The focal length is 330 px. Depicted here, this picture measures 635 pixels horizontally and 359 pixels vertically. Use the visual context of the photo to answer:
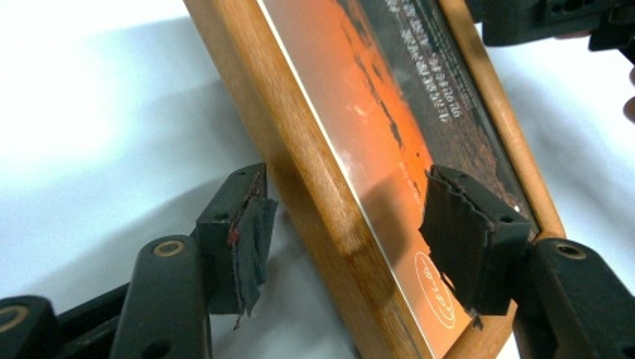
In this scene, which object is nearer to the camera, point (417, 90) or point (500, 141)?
point (417, 90)

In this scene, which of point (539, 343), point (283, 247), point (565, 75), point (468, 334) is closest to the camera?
point (539, 343)

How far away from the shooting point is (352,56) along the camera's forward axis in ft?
0.383

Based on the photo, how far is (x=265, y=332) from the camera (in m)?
0.111

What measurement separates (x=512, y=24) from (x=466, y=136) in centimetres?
4.7

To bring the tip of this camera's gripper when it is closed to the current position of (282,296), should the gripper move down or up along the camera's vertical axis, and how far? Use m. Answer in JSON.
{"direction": "down", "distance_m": 0.035}

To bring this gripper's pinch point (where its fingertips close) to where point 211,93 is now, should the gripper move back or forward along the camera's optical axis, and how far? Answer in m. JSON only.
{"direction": "forward", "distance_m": 0.030}

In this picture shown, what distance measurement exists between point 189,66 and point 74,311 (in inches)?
4.46

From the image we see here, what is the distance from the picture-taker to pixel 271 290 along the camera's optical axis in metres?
0.118

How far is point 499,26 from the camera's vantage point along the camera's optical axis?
13.2 centimetres

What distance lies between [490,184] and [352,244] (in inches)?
2.96

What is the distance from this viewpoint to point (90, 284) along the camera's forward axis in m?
0.099

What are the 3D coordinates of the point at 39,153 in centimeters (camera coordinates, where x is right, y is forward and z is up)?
(-9.4, 10.9, 0.9)

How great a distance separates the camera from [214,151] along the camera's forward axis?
0.133m

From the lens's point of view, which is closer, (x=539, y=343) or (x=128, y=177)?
(x=539, y=343)

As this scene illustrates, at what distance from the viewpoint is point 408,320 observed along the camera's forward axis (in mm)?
99

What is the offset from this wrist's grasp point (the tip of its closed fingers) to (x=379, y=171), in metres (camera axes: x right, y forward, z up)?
(0.012, -0.001, 0.010)

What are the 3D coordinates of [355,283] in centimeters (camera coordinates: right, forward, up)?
(1.1, 9.4, -3.0)

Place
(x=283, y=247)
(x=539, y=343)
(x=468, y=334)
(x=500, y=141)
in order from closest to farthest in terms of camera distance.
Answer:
(x=539, y=343)
(x=468, y=334)
(x=283, y=247)
(x=500, y=141)

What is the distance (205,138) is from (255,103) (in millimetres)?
61

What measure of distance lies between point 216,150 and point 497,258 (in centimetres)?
10.6

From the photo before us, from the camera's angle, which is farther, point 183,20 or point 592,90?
point 592,90

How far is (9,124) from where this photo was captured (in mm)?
109

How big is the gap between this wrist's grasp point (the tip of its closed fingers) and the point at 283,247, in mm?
32

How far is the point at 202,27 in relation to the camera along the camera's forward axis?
0.084m

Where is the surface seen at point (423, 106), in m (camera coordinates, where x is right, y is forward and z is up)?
(0.042, 0.130, 0.029)

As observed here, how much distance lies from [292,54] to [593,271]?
0.093 metres
